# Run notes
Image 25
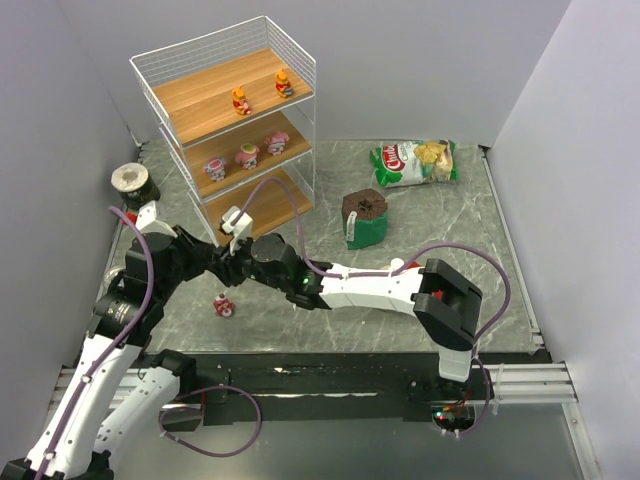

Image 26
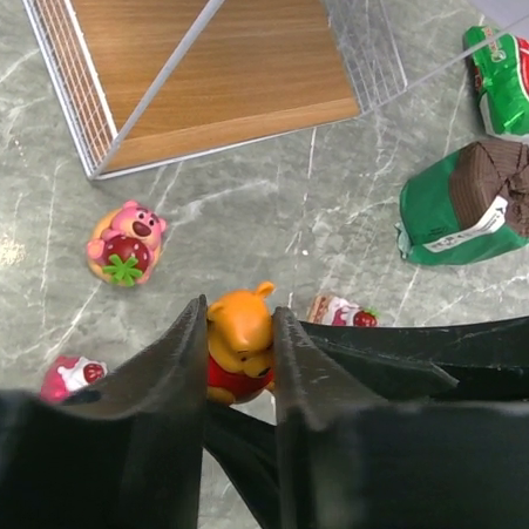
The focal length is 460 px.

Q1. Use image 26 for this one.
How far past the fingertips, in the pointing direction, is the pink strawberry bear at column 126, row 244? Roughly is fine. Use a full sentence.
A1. Along where the gripper points, the separation between its tips and the pink strawberry bear at column 126, row 244 is 5 in.

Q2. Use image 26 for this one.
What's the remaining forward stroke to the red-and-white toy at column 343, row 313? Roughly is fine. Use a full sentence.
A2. For the fingertips to be even with the red-and-white toy at column 343, row 313, the arm must advance 6 in.

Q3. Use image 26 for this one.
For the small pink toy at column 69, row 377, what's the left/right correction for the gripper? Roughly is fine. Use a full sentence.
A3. The left/right gap between the gripper fingers and the small pink toy at column 69, row 377 measures 4 in to the left.

